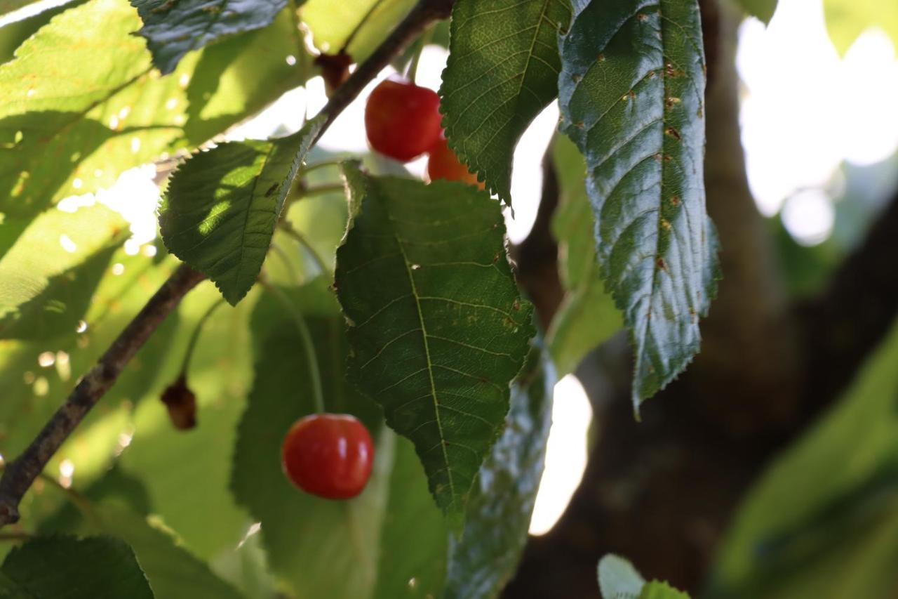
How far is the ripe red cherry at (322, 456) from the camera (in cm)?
45.3
